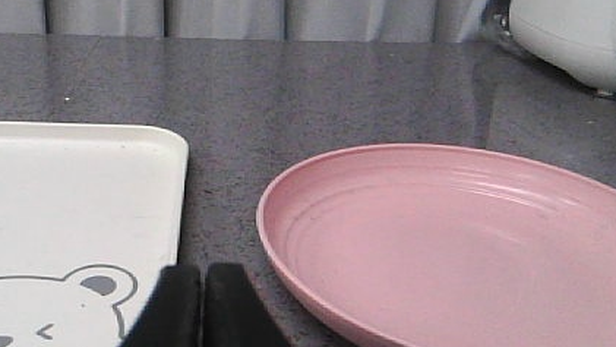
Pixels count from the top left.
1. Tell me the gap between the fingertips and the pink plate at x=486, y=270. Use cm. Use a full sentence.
Measured from the fingertips, the pink plate at x=486, y=270 is 26.5 centimeters away.
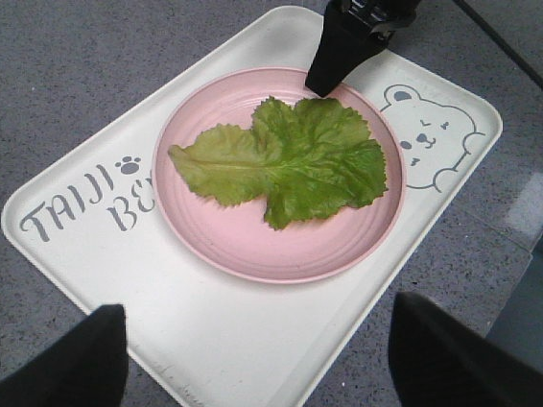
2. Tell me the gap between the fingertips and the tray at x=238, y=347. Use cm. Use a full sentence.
Measured from the fingertips, the tray at x=238, y=347 is 21.4 centimeters away.
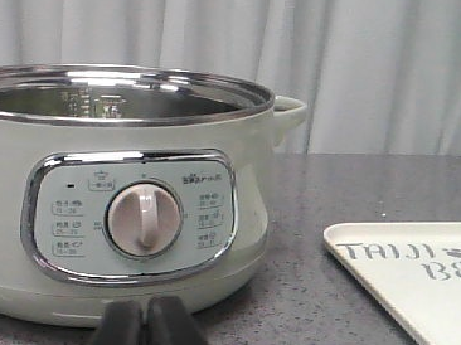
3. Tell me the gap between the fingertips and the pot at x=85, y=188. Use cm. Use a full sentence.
Measured from the fingertips, the pot at x=85, y=188 is 20.3 centimeters away.
